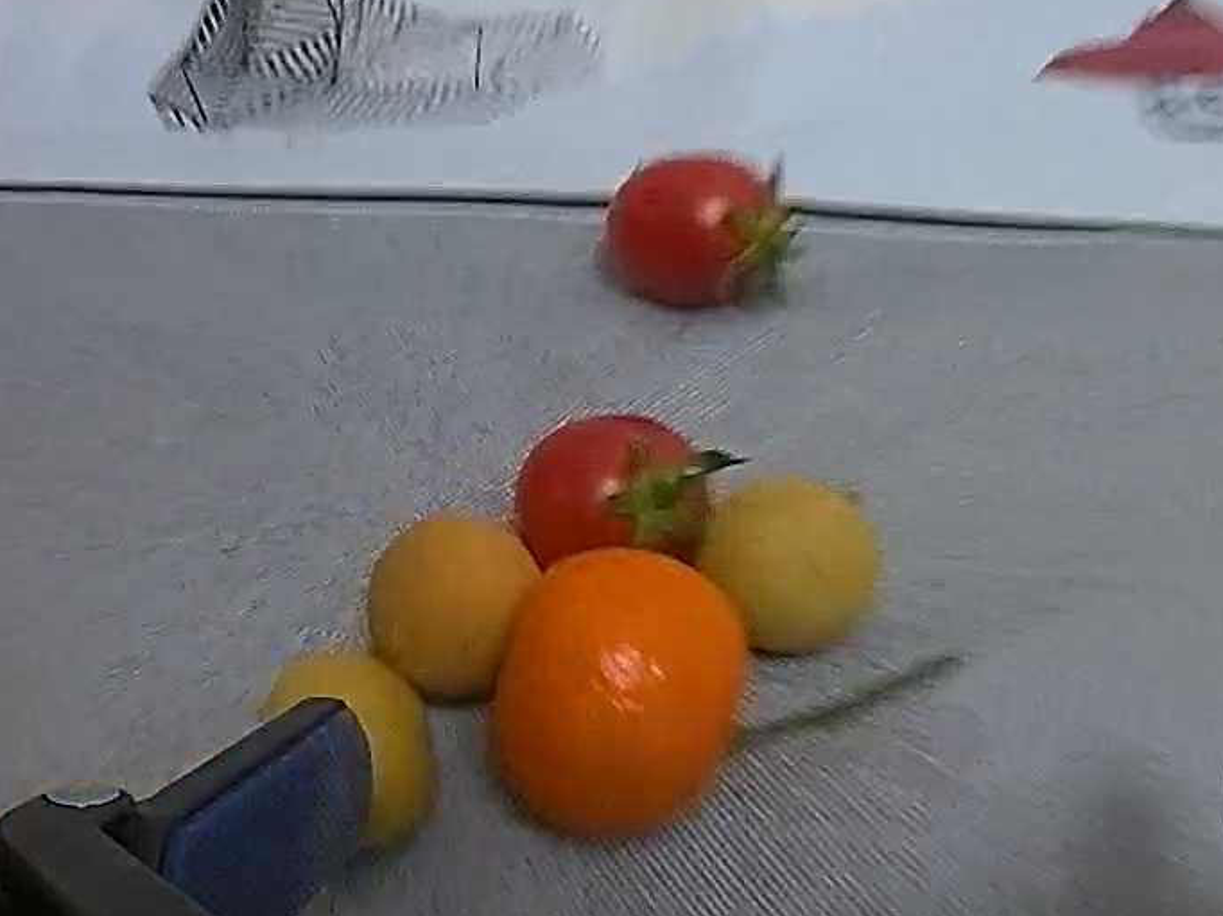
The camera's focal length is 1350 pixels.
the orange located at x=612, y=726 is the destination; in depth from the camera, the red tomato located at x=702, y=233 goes closer
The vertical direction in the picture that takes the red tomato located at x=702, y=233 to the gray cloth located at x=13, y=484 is down.
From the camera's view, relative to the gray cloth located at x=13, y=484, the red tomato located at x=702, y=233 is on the right.
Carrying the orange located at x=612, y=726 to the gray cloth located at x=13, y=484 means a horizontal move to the left in the frame.
